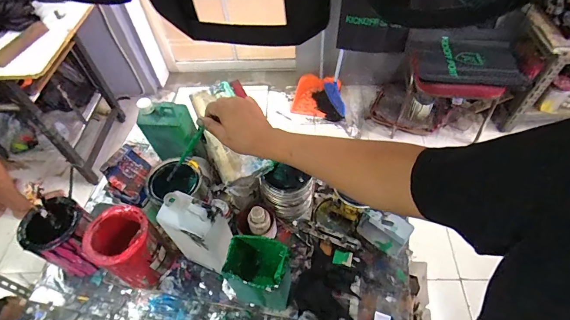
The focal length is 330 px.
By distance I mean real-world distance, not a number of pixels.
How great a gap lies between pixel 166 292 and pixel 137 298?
6.4cm

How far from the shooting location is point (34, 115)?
1431 mm

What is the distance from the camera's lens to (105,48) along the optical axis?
6.528 ft

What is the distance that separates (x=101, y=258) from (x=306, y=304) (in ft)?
1.216

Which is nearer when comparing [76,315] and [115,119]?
[76,315]

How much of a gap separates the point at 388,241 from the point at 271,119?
150.0cm

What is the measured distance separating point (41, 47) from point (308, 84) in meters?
1.374

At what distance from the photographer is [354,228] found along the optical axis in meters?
0.720

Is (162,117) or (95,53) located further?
(95,53)

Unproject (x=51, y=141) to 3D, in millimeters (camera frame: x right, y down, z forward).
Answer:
(-1087, -88, 1557)

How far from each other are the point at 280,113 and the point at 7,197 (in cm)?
148.4

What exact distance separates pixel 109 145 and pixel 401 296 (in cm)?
193.2

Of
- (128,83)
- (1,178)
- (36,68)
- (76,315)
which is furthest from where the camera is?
(128,83)

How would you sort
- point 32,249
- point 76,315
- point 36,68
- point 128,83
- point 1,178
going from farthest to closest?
point 128,83
point 1,178
point 36,68
point 76,315
point 32,249

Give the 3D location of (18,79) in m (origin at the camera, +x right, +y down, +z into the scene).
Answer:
(-1.016, -0.308, 1.281)

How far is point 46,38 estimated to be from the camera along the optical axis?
4.492 feet

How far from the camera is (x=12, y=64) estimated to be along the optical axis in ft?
4.228

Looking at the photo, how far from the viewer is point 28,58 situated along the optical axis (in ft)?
4.324

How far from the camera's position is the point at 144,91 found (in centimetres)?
227.8

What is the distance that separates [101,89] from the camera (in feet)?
6.448

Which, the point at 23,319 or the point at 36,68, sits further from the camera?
the point at 36,68

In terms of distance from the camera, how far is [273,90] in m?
2.182

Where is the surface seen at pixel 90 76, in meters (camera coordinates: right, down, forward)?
(-1.094, -0.471, 1.887)
